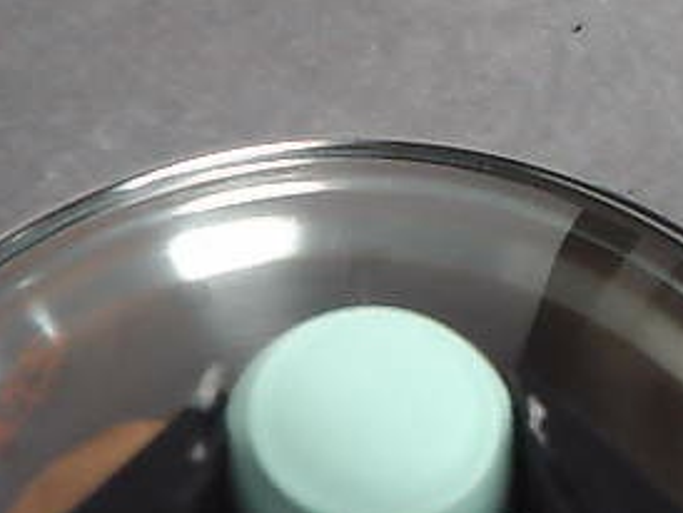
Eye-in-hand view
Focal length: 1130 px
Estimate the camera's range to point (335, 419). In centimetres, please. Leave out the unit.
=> 11.1
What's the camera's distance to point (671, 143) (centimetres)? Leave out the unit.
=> 40.5
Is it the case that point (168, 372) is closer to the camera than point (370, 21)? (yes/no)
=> Yes
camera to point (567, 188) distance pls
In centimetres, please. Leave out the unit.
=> 19.2
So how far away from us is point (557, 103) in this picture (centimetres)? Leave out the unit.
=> 41.8
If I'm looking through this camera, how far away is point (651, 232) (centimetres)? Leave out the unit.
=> 18.5
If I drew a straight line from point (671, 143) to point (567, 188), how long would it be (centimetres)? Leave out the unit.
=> 23.0
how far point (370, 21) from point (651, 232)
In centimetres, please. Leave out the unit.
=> 28.0
